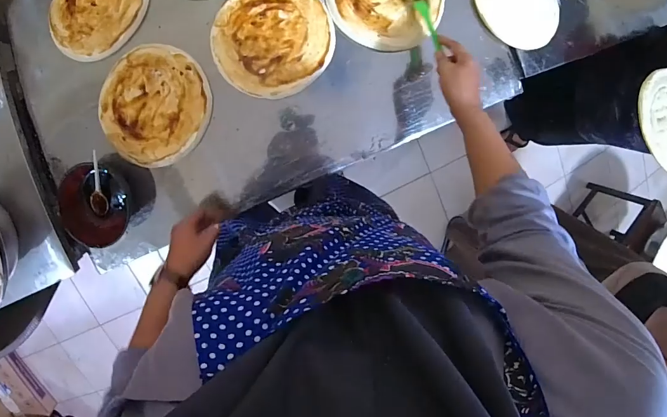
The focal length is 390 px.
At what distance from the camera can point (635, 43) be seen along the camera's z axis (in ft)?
2.195

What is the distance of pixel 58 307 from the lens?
138.9 centimetres

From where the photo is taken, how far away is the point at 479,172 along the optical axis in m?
0.488

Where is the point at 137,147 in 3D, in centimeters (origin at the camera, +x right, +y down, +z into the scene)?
(-32.6, -9.7, 58.3)

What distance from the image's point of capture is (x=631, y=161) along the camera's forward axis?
1.560 m

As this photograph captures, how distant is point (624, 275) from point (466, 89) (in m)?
0.605

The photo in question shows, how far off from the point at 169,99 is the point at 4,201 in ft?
1.248

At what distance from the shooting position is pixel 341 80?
5.523ft

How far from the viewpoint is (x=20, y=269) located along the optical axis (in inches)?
21.78

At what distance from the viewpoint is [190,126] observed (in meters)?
0.591

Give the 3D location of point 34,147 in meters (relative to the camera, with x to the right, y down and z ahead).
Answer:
(-0.569, -0.105, 0.573)

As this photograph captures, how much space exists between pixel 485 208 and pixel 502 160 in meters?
0.079

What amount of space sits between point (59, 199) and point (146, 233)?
0.181 meters

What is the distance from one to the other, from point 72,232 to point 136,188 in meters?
0.149

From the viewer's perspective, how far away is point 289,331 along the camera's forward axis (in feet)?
0.704

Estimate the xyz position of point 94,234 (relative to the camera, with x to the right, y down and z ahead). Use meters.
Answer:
(-0.418, 0.052, 0.589)

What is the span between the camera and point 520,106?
141.5cm
